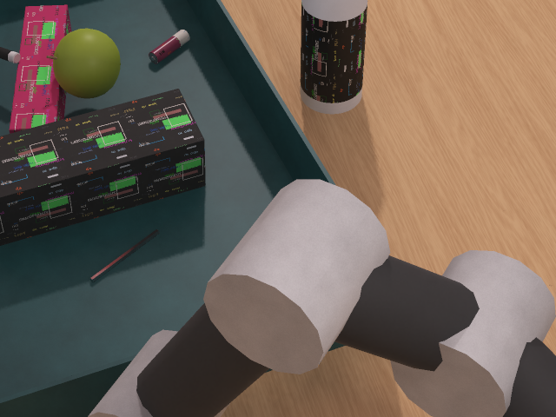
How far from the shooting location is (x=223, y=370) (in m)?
0.75

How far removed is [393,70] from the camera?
132.6 cm

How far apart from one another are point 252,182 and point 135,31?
10.46 inches

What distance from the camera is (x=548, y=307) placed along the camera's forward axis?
75.9 cm

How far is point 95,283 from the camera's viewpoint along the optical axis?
44.19 inches

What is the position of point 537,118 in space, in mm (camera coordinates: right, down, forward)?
(263, -91, 1275)

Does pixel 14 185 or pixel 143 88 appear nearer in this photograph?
pixel 14 185

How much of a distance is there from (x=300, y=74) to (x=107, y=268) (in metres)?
0.33

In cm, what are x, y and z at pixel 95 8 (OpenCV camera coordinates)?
(-20.2, -22.3, 139.6)

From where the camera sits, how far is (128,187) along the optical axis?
1162mm

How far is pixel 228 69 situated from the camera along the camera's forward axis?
4.341ft

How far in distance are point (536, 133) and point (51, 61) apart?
0.49m

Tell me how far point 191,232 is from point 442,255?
0.762 feet

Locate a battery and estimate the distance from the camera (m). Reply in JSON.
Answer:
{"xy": [168, 46], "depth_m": 1.330}

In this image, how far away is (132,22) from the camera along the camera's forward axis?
1.38 m

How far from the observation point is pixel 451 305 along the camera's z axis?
28.39 inches

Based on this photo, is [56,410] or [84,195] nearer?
[56,410]
